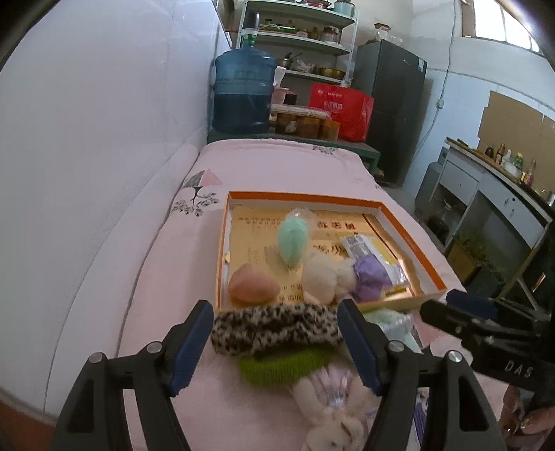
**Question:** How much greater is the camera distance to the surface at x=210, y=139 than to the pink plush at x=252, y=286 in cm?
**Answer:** 63.1 centimetres

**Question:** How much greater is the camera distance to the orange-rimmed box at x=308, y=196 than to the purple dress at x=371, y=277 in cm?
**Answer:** 16.2 centimetres

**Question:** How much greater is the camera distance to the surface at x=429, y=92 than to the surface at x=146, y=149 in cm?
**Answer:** 124.5 centimetres

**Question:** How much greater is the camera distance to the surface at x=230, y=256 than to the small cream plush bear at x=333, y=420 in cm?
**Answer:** 16.6 centimetres

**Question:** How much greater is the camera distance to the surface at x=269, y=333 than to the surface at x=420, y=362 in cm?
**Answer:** 10.5 centimetres

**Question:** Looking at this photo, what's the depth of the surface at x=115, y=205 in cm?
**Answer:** 19.9 centimetres

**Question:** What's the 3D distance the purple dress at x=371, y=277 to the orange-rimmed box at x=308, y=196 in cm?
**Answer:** 20.0 centimetres

